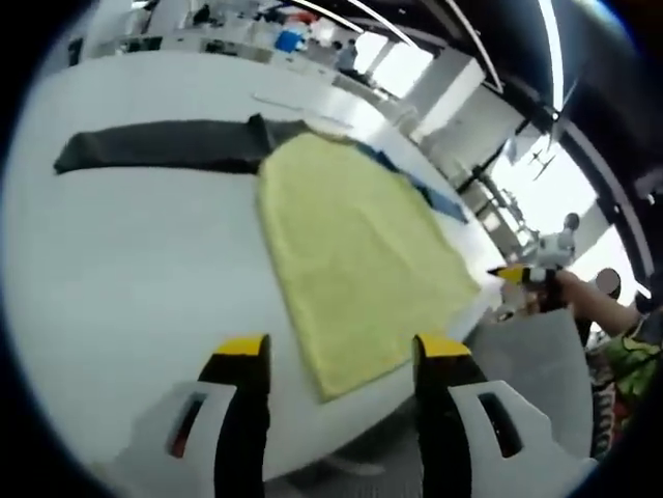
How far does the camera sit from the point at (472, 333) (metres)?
0.271

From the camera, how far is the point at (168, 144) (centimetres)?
18.7

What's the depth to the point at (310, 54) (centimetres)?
293.6

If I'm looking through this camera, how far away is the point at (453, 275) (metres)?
0.341

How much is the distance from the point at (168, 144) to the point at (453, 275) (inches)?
18.4

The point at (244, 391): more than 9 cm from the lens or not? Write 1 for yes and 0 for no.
0

